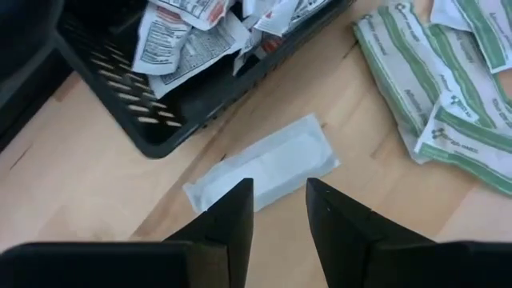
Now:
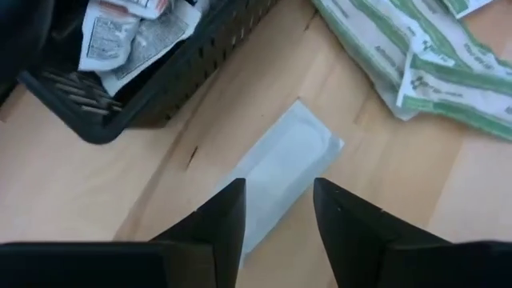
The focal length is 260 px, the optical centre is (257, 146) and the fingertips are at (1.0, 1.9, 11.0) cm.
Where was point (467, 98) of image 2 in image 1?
[482, 155]
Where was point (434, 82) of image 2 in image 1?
[453, 135]
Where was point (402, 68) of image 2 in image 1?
[426, 116]
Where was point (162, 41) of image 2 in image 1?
[209, 52]
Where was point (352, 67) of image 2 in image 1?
[379, 103]
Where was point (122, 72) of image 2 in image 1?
[170, 77]
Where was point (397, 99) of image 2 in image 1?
[416, 144]
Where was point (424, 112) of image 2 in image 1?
[438, 160]
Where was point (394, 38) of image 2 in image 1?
[426, 84]
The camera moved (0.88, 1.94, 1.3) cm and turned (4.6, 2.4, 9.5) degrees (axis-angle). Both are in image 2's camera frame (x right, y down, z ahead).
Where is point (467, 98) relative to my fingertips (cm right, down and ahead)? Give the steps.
Same point in image 1: (482, 155)
Lens distortion: small
Without the rotation = (482, 155) rotated by (-4.6, -2.4, -9.5) degrees = (464, 140)
Parallax in y = 140 − 98 = 42 px
Pixels from centre = 140 − 146 = -6 px
Depth = (focal length × move down − pixels from centre × move ahead) ÷ parallax = (260 × 1.94 − (-6) × 1.3) ÷ 42 = (504.4 − (-7.8)) ÷ 42 = 512.2 ÷ 42 = 12.2 cm
Right of the camera ≈ 10.0 cm
Down from the camera ≈ -2.3 cm
From the fingertips = (right, down, depth) − fingertips = (10.0, -2.3, 12.2) − (1.0, 1.9, 11.0) = (9.0, -4.2, 1.2) cm
Between the fingers? no
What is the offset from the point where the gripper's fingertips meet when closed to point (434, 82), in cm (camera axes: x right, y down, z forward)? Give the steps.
Same point in image 1: (453, 135)
Lens distortion: small
Without the rotation = (453, 135) rotated by (-4.6, -2.4, -9.5) degrees = (433, 126)
Parallax in y = 126 − 82 = 44 px
Pixels from centre = 126 − 146 = -20 px
Depth = (focal length × move down − pixels from centre × move ahead) ÷ parallax = (260 × 1.94 − (-20) × 1.3) ÷ 44 = (504.4 − (-26)) ÷ 44 = 530.4 ÷ 44 = 12.1 cm
Right of the camera = (x − centre x) × depth ÷ focal length = (434 − 257) × 12.1 ÷ 260 = 8.2 cm
Down from the camera = (y − centre y) × depth ÷ focal length = (82 − 146) × 12.1 ÷ 260 = -3.0 cm
From the fingertips = (right, down, depth) − fingertips = (8.2, -3.0, 12.1) − (1.0, 1.9, 11.0) = (7.2, -4.9, 1.1) cm
Between the fingers? no
